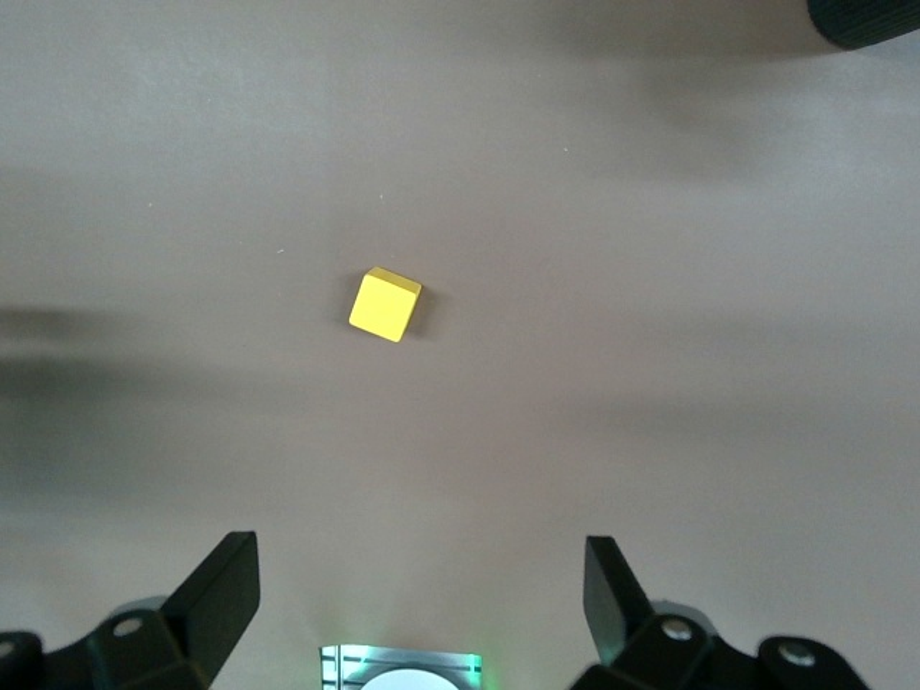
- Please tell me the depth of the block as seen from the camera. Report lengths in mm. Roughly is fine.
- 503 millimeters
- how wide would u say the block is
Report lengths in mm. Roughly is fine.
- 54 millimeters
